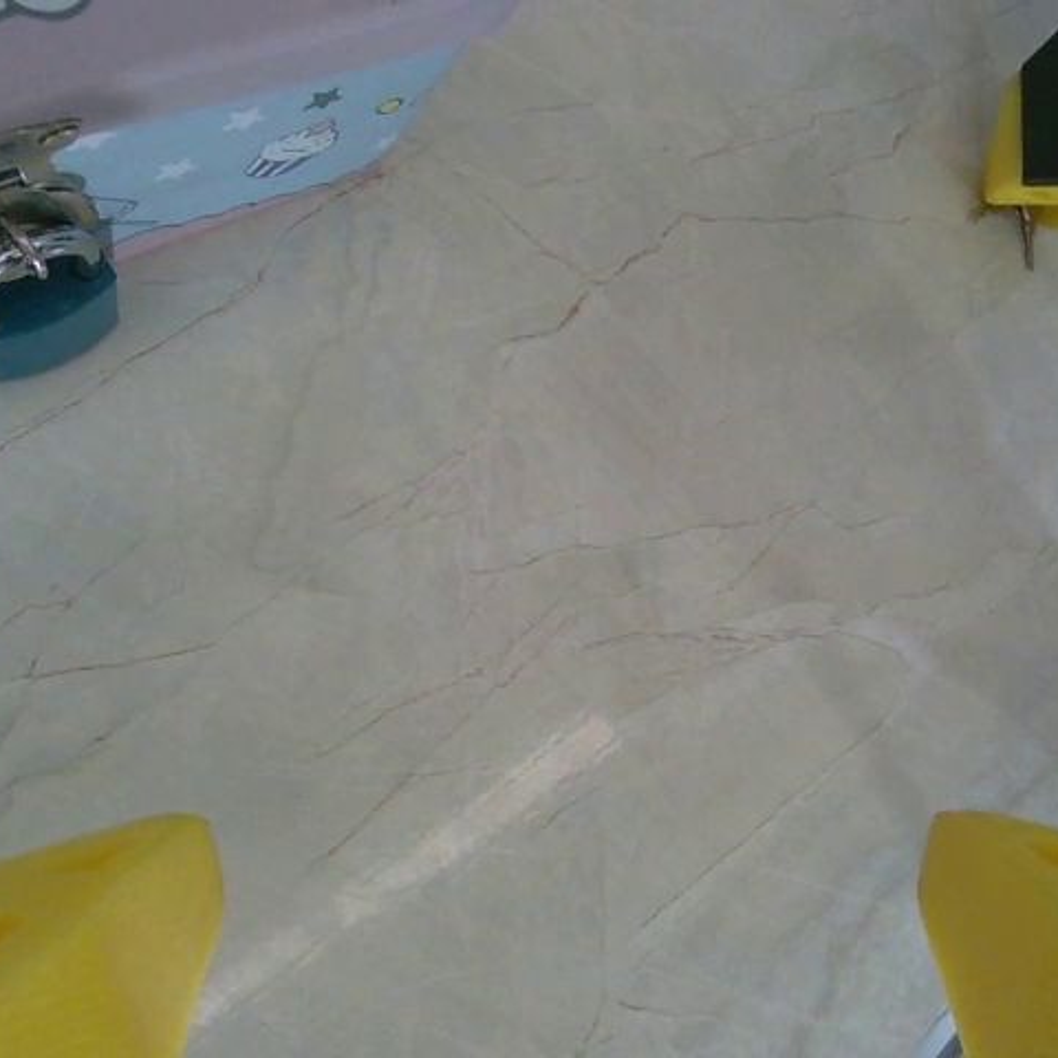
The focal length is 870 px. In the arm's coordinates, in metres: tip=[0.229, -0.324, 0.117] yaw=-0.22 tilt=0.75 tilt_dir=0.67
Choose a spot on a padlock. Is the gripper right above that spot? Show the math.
Padlock: pixel (9, 230)
Going straight down, the gripper lands at: (324, 745)
Error right in the image ≈ -0.057 m
Error up in the image ≈ 0.078 m
Image right, in the arm's axes = (cos(yaw), sin(yaw)) = (cos(-0.22), sin(-0.22)) = (0.976, -0.218)
Image up, in the arm's axes = (-sin(yaw), cos(yaw)) = (0.218, 0.976)
Move = error right × image right + error up × image up = -0.057 × (0.976, -0.218) + 0.078 × (0.218, 0.976) = (-0.039, 0.089) m
Goal = tip + move = (0.229, -0.324) + (-0.039, 0.089) = (0.190, -0.235) m
Distance to move = √((-0.039)² + 0.089²) = 0.097 m
Lined up (within 0.02 m)? 0.097 ≥ 0.02, so no
